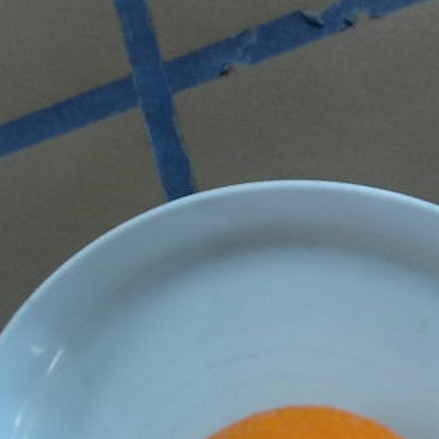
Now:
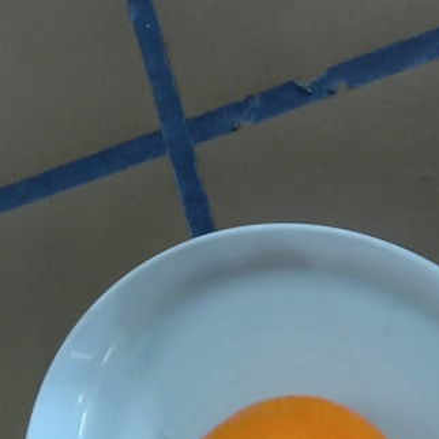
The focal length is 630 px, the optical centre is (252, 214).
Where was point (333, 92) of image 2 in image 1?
[351, 23]
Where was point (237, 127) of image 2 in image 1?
[228, 70]
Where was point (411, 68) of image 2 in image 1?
out of view
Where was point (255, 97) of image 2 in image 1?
[251, 32]
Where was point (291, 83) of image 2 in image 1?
[297, 14]
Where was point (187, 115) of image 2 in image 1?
[164, 56]
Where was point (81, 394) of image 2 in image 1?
[18, 415]
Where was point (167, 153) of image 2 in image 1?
[138, 104]
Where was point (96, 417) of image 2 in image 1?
out of view
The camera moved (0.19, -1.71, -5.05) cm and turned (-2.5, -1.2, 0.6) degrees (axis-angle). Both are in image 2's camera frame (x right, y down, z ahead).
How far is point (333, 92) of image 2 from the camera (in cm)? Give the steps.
Same point in image 1: (351, 23)
Lens distortion: small
Without the rotation = (351, 23) rotated by (2.5, 1.2, -0.6) degrees = (364, -9)
Parallax in y = -9 - 92 = -101 px
Pixels from centre = -9 - 214 = -223 px
Depth = (focal length · move down - pixels from centre · move ahead) / parallax = (630 · (-1.71) - (-223) · (-5.05)) / (-101) = (-1077.3 - 1126.15) / (-101) = -2203.45 / (-101) = 21.8 cm
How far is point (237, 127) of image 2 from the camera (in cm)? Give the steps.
Same point in image 1: (228, 70)
Lens distortion: small
Without the rotation = (228, 70) rotated by (2.5, 1.2, -0.6) degrees = (239, 41)
Parallax in y = 41 - 127 = -86 px
Pixels from centre = 41 - 214 = -173 px
Depth = (focal length · move down - pixels from centre · move ahead) / parallax = (630 · (-1.71) - (-173) · (-5.05)) / (-86) = (-1077.3 - 873.65) / (-86) = -1950.95 / (-86) = 22.7 cm
